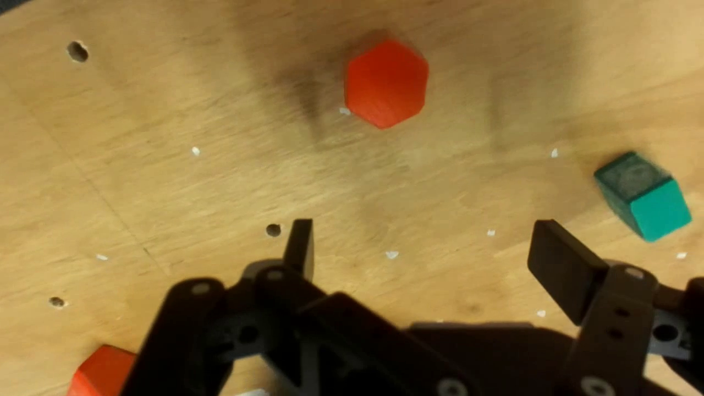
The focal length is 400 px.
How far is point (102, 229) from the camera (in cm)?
24.4
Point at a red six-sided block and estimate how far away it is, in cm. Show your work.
Position in the image: (388, 83)
Edges: (349, 61), (424, 104)
Span in pixels = √((424 - 349)² + (104 - 61)²) = 86 px
Physical span ≈ 3.9 cm
Distance = focal length × physical span / span in pixels = 400 × 3.9 / 86 = 18.1 cm
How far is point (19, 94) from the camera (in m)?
0.20
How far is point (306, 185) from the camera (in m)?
0.23
